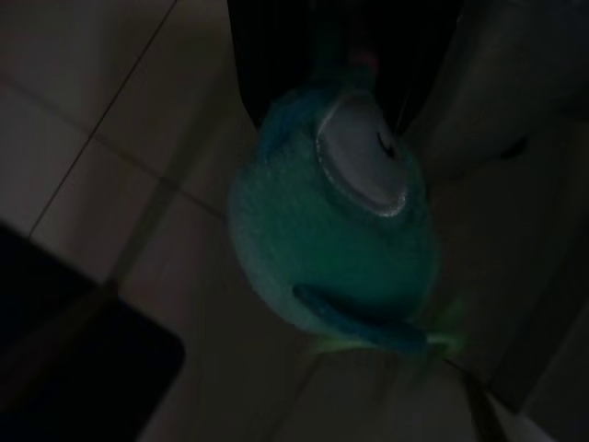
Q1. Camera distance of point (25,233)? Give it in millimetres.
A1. Roughly 724 mm.

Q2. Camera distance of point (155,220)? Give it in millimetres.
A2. Roughly 712 mm.

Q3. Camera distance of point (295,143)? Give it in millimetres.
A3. Roughly 69 mm.

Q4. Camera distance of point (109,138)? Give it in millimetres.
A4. Roughly 703 mm.

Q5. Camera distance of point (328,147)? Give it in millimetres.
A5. Roughly 67 mm.

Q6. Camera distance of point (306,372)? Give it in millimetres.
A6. Roughly 709 mm.

